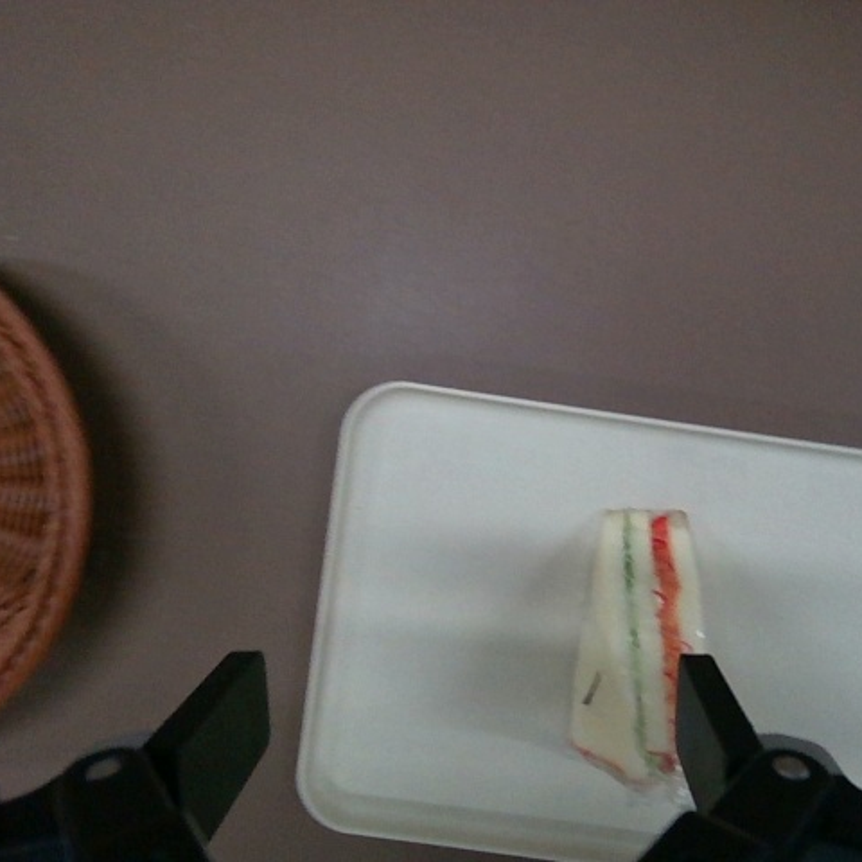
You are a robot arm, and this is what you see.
Operator: How far is the reddish-brown wicker basket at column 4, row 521 from the end of the gripper fingers?
Robot: Estimated at 36.3 cm.
Operator: Lateral shift needed to align the end effector with the sandwich?
Robot: My estimate is 7.6 cm right.
Operator: Is the cream tray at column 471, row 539 left or right of the gripper, and by how much?
Robot: Probably 2.0 cm left.
Operator: How far away along the pointing direction is the cream tray from the gripper fingertips?
Robot: 23.8 cm more.
Operator: How much approach distance remains between the fingertips and the sandwich?
Robot: The sandwich: 22.5 cm.
